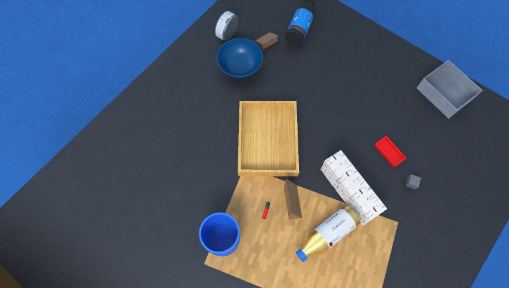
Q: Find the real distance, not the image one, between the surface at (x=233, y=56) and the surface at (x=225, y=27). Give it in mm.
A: 91
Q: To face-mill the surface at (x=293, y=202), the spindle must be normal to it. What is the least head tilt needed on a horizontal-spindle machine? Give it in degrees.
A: 24
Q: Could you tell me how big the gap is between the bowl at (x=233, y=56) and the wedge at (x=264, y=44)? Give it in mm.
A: 26
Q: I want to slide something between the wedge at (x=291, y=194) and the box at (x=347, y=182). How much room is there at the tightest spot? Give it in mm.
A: 80
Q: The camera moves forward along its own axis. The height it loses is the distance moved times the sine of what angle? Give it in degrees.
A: 68
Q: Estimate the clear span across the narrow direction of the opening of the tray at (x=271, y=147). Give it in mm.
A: 148
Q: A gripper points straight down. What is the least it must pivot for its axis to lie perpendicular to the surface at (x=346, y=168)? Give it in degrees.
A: 0
